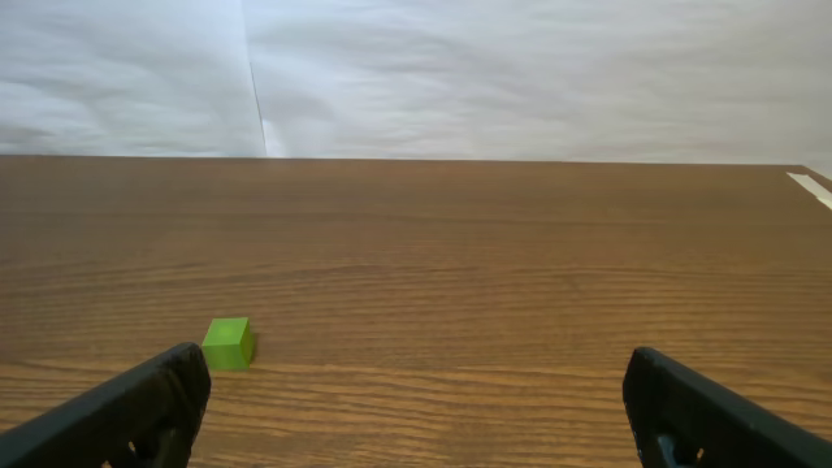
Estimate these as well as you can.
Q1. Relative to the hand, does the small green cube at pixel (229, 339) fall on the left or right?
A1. The small green cube at pixel (229, 339)? left.

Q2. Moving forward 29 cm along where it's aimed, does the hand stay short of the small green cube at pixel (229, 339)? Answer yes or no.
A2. no

